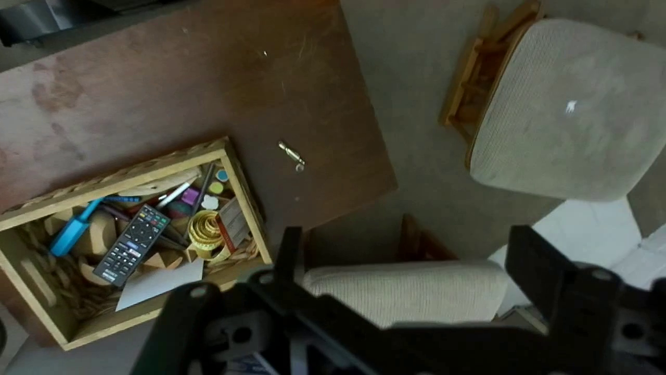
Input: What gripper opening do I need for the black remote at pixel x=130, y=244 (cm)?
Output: ~5.1 cm
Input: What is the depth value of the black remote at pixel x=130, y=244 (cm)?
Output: ~59.7 cm
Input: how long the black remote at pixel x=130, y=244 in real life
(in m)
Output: ~0.136 m
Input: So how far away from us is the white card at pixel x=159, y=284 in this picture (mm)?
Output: ~595 mm
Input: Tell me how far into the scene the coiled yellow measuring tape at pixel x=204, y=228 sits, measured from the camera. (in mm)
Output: ~617 mm
